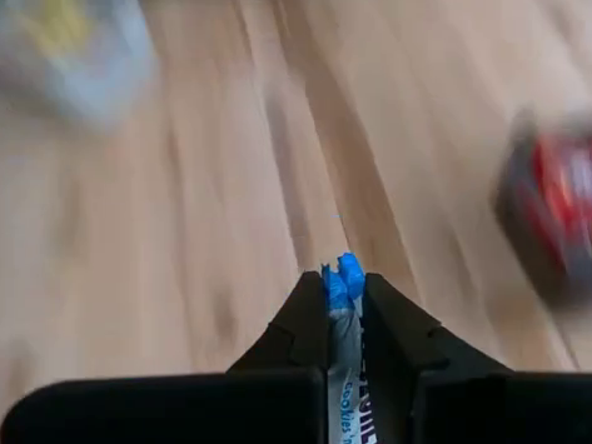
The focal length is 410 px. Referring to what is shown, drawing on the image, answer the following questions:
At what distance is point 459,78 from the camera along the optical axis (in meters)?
0.386

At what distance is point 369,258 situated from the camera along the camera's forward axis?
32.3 centimetres

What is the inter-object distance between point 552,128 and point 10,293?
1.603 feet

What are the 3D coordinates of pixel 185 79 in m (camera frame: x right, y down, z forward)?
(-0.113, -0.147, 0.422)

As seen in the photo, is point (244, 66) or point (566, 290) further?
point (244, 66)

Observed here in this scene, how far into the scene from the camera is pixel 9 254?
1.181 ft

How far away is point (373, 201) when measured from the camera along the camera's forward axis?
13.49 inches

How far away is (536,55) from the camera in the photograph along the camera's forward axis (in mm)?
388

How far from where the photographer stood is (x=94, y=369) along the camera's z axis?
31.1 cm

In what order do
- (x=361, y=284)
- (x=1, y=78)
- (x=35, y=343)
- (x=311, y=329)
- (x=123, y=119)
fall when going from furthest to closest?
(x=1, y=78), (x=123, y=119), (x=35, y=343), (x=361, y=284), (x=311, y=329)

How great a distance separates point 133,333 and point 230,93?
0.241 meters

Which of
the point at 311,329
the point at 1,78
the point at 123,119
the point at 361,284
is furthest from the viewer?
the point at 1,78

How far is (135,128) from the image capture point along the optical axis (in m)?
0.403

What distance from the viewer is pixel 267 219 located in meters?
0.347

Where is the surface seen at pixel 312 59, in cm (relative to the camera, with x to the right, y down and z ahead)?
(1.7, -16.7, 41.5)

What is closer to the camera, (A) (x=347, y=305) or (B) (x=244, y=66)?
(A) (x=347, y=305)

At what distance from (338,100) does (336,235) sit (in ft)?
0.461

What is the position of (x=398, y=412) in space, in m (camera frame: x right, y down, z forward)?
(0.017, 0.031, 0.066)

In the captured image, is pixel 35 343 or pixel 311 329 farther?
pixel 35 343

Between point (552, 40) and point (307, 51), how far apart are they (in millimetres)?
247

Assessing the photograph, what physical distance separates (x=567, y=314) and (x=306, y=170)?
9.22 inches

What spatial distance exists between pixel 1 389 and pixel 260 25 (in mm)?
408

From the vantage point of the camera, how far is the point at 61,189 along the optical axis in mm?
382
